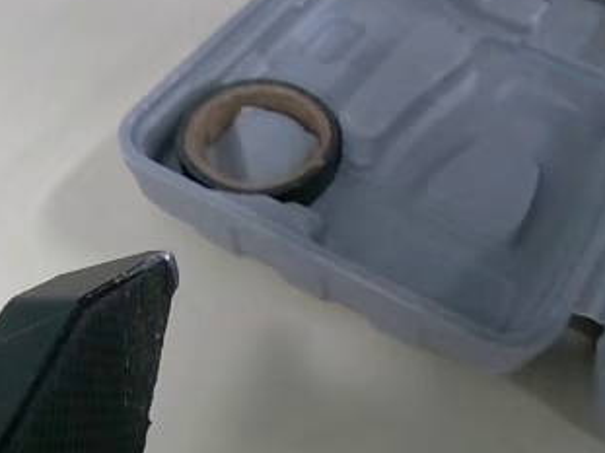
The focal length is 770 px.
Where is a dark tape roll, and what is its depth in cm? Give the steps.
Location: (216, 111)
Edges: (181, 123), (341, 151)
Span in pixels = √((341 − 181)² + (151 − 123)²) = 162 px
Actual span ≈ 4.3 cm
Distance from the camera = focal length × actual span ÷ span in pixels = 770 × 4.3 ÷ 162 = 20.4 cm
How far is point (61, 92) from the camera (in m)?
0.232
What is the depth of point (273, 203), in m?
0.186
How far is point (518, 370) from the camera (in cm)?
18.1
